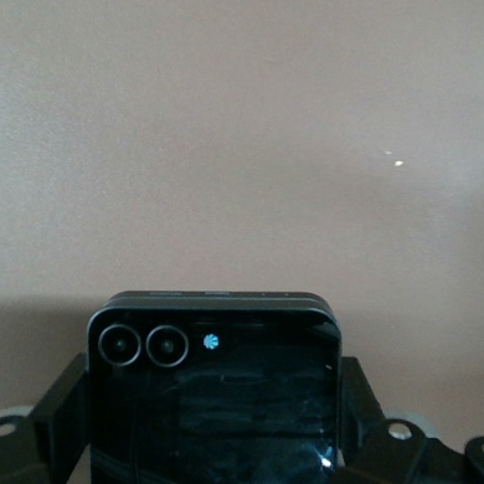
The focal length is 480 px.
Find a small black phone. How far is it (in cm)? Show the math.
Position in the image: (214, 385)
Opposite edges: (88, 387), (339, 387)
Size in pixels = 339 - 88 = 251 px
Real size: about 7.0 cm
Distance from the camera = focal length * real size / size in pixels = 480 * 7.0 / 251 = 13.4 cm
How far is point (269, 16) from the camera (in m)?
0.22
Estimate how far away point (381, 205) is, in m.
0.24
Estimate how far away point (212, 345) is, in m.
0.13
